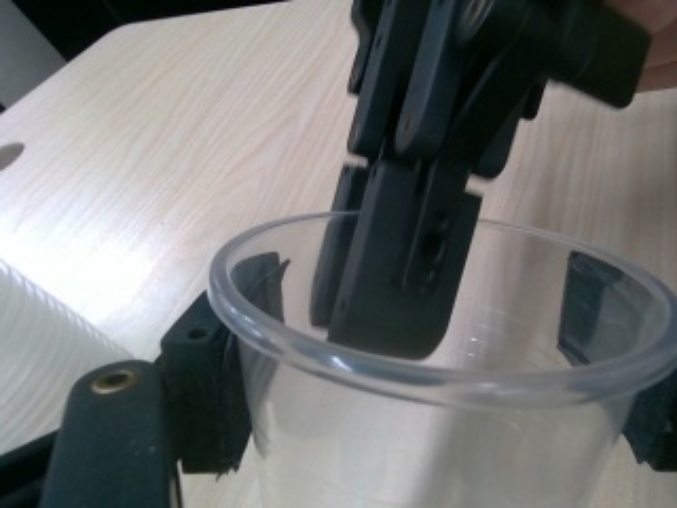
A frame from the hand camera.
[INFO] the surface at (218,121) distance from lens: 13.5 in
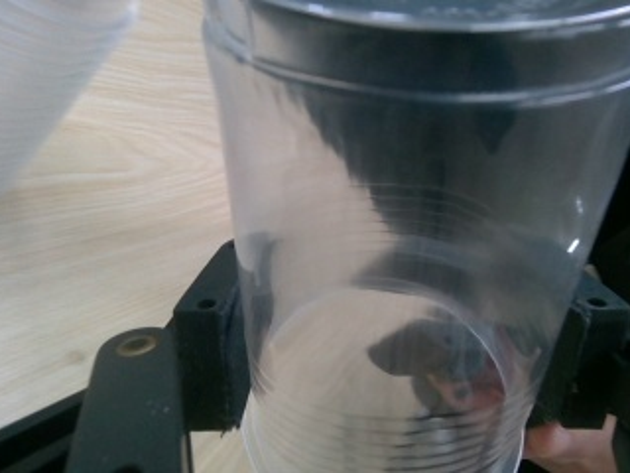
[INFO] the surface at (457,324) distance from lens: 2.4 in
